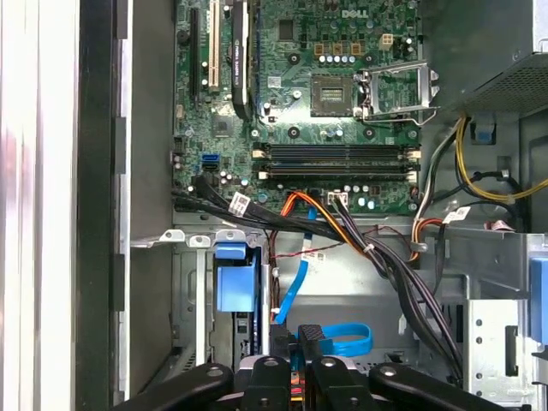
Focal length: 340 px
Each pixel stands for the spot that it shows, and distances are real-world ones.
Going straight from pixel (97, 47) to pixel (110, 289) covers 13.2 centimeters.
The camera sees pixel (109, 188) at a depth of 18.2 centimeters.
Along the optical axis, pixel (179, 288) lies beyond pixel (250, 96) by 6.5 centimeters.
